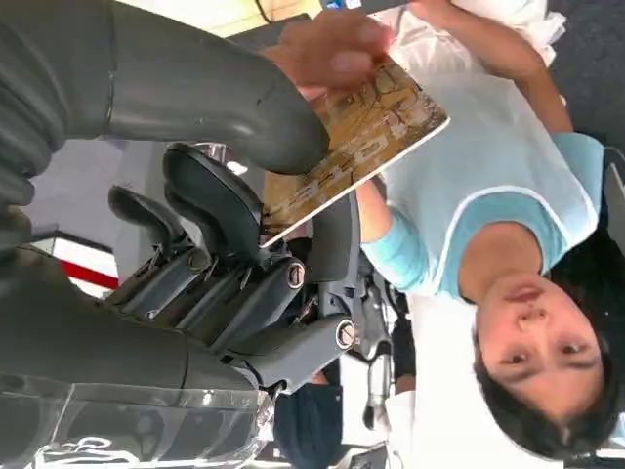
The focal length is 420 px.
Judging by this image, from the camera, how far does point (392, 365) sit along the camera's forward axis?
59.52 inches

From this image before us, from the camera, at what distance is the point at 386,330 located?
1.588 m

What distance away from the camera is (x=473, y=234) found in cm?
69.5

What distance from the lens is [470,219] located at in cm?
69.3

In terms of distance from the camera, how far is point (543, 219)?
671 millimetres

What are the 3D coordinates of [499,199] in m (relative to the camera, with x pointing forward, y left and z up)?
(0.680, -0.304, 0.056)

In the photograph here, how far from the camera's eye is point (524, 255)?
25.63 inches

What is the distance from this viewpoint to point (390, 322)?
5.279ft

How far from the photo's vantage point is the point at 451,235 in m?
0.701

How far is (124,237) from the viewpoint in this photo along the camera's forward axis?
1.352 metres
